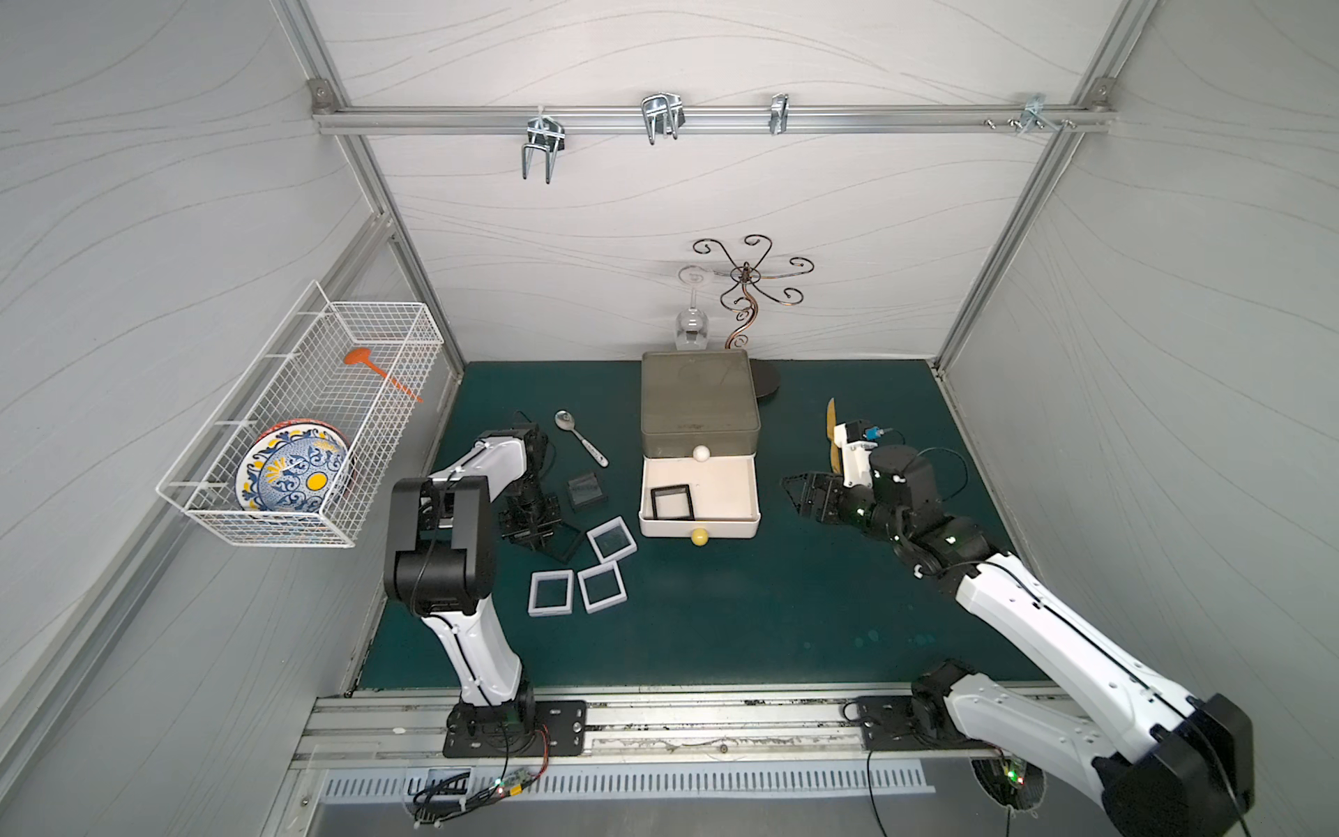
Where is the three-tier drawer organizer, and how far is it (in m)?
(701, 428), 0.853 m
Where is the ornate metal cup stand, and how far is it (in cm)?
(738, 298), 87.2 cm
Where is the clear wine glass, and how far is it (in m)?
(691, 324), 0.971 m
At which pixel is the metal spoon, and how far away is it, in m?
(563, 418), 1.110 m
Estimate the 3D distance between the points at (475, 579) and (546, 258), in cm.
73.4
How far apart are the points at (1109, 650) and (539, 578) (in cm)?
76.5
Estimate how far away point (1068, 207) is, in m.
0.89
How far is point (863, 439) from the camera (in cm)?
69.7
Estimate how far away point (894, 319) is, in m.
1.18
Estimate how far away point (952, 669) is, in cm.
67.9
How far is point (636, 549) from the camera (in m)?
0.93
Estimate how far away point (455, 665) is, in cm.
58.5
